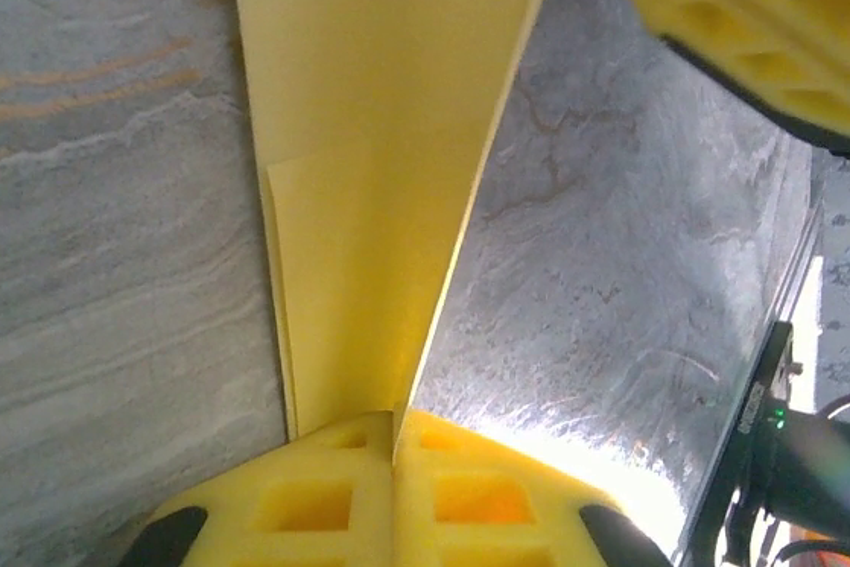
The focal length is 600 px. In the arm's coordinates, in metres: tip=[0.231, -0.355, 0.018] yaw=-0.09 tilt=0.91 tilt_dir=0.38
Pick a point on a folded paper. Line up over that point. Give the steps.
Folded paper: at (373, 129)
Spot straight below the gripper: (362, 435)
Gap right in the image ~ -0.004 m
Gap up in the image ~ 0.049 m
Image right, in the arm's axes = (cos(yaw), sin(yaw)) = (cos(-0.09), sin(-0.09)) = (0.996, -0.090)
Image up, in the arm's axes = (-sin(yaw), cos(yaw)) = (0.090, 0.996)
Move = gap right * image right + gap up * image up = -0.004 * (0.996, -0.090) + 0.049 * (0.090, 0.996) = (0.000, 0.049) m
Goal = tip + move = (0.231, -0.355) + (0.000, 0.049) = (0.231, -0.306) m
Length of the move = sqrt(0.000**2 + 0.049**2) = 0.049 m
Lined up before moving (within 0.02 m)? 0.049 >= 0.02, so no
